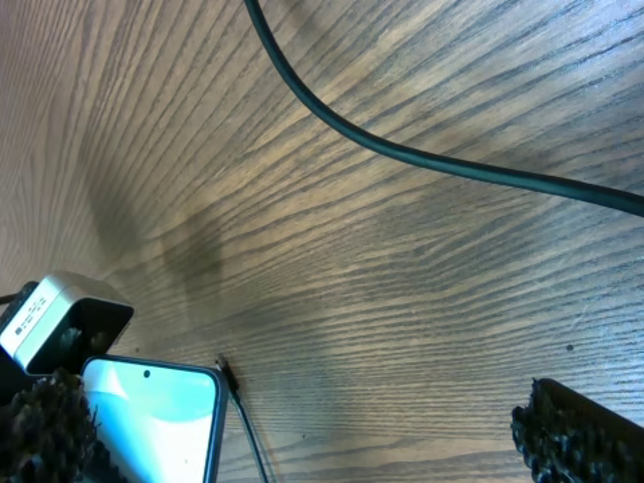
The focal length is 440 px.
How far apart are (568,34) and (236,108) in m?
0.14

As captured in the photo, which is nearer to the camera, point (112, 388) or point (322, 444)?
point (112, 388)

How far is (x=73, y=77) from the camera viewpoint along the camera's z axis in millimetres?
279

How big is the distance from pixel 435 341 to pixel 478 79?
0.11 m

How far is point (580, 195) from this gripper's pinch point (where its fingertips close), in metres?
0.09

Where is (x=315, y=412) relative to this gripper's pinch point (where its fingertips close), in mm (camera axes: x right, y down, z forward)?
(-3, 68, 166)

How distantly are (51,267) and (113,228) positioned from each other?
185 mm

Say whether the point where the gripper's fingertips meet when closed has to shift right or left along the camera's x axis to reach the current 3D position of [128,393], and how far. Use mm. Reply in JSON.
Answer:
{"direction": "left", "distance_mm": 86}

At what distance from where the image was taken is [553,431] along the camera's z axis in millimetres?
85

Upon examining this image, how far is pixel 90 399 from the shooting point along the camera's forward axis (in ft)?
0.29

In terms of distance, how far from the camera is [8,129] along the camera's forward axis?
1.247 feet

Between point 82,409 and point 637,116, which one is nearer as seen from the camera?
point 82,409

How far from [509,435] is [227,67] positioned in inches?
7.91

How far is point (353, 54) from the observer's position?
0.514 feet

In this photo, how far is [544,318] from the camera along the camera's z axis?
0.501ft

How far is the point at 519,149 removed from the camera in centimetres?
13.6

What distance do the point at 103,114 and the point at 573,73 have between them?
262 millimetres

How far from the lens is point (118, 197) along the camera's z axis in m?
0.30

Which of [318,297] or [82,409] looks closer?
[82,409]

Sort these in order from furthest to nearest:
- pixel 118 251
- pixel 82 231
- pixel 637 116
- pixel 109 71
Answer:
pixel 82 231, pixel 118 251, pixel 109 71, pixel 637 116

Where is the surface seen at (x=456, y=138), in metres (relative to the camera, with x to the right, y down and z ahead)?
(0.045, -0.035, 0.146)

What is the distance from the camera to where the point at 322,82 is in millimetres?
169

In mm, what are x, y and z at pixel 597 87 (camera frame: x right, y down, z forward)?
(75, -42, 118)

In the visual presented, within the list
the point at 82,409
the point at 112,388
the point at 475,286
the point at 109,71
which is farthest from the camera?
the point at 109,71

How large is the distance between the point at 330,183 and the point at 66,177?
0.868ft

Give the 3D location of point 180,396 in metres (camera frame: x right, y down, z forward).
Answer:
(-0.060, 0.066, 0.184)

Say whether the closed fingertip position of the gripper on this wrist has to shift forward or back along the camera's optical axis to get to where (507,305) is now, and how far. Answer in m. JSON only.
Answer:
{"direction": "forward", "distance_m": 0.064}
